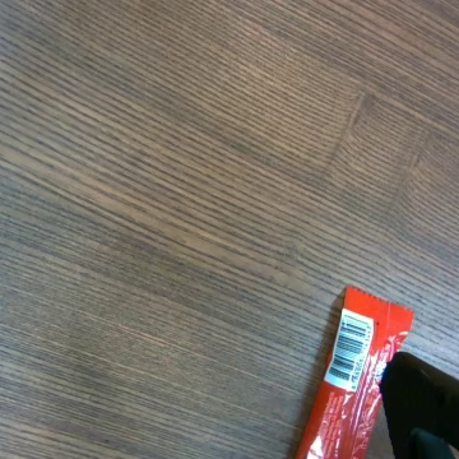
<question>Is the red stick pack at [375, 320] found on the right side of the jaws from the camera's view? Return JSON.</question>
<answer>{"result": true}</answer>
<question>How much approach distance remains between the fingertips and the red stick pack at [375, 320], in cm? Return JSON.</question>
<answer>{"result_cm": 7.6}</answer>
